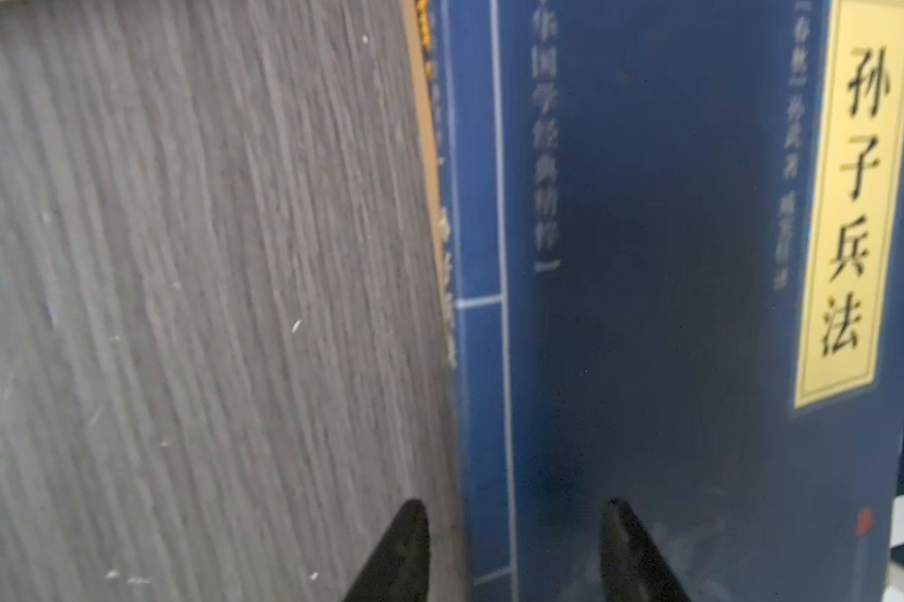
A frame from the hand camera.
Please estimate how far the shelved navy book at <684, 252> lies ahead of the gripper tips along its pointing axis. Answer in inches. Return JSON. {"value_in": 1.2}
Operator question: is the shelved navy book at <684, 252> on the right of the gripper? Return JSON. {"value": true}
